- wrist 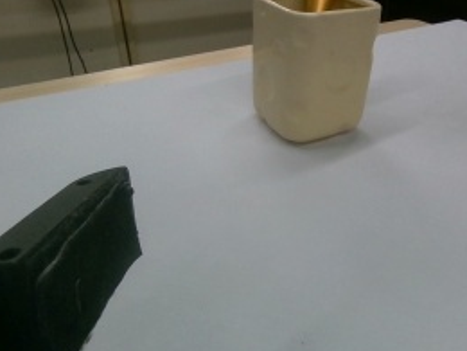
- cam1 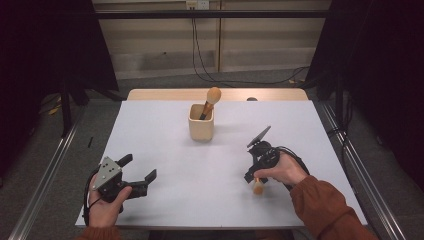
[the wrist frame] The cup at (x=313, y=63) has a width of 0.095 metres.
